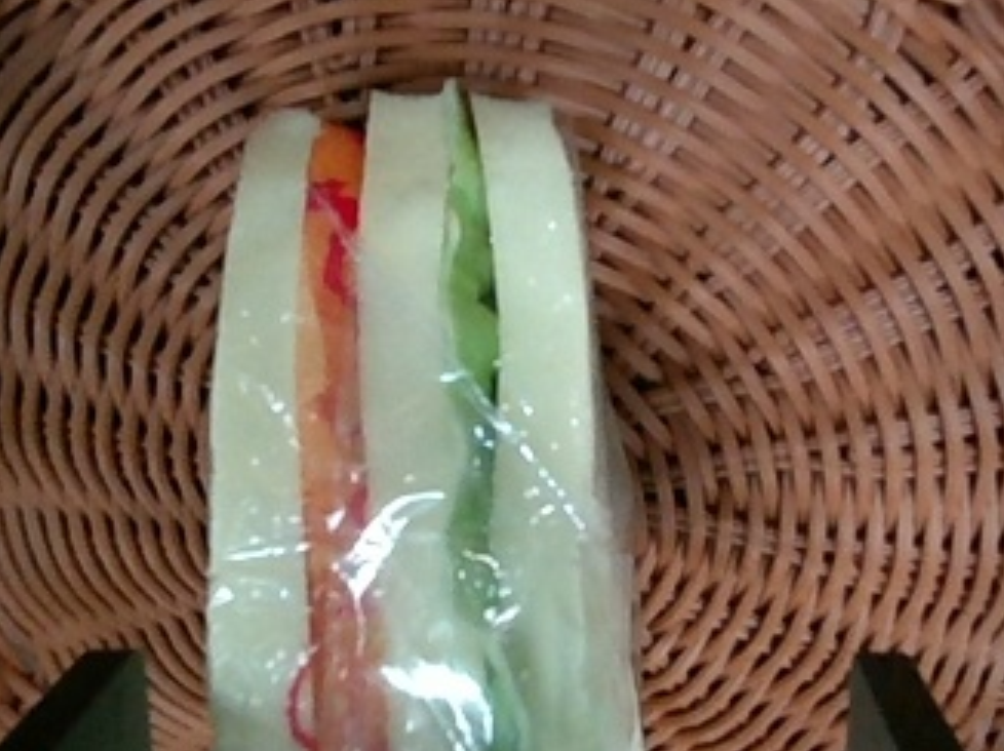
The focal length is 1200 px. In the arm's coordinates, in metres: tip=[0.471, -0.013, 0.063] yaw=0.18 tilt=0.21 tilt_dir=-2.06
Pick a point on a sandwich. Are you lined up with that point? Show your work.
Sandwich: pixel (423, 586)
Spot straight below the gripper: (508, 672)
Error right in the image ≈ -0.007 m
Error up in the image ≈ 0.024 m
Image right, in the arm's axes = (cos(yaw), sin(yaw)) = (cos(0.18), sin(0.18)) = (0.984, 0.179)
Image up, in the arm's axes = (-sin(yaw), cos(yaw)) = (-0.179, 0.984)
Move = error right × image right + error up × image up = -0.007 × (0.984, 0.179) + 0.024 × (-0.179, 0.984) = (-0.011, 0.022) m
Target = tip + move = (0.471, -0.013) + (-0.011, 0.022) = (0.460, 0.009) m
Length of the move = √((-0.011)² + 0.022²) = 0.025 m
Lined up (within 0.02 m)? 0.025 ≥ 0.02, so no
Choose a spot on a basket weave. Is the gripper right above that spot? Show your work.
Basket weave: pixel (990, 309)
Spot straight below the gripper: (508, 672)
Error right in the image ≈ 0.069 m
Error up in the image ≈ 0.038 m
Image right, in the arm's axes = (cos(yaw), sin(yaw)) = (cos(0.18), sin(0.18)) = (0.984, 0.179)
Image up, in the arm's axes = (-sin(yaw), cos(yaw)) = (-0.179, 0.984)
Move = error right × image right + error up × image up = 0.069 × (0.984, 0.179) + 0.038 × (-0.179, 0.984) = (0.061, 0.050) m
Target = tip + move = (0.471, -0.013) + (0.061, 0.050) = (0.532, 0.037) m
Length of the move = √(0.061² + 0.050²) = 0.079 m
Lined up (within 0.02 m)? 0.079 ≥ 0.02, so no
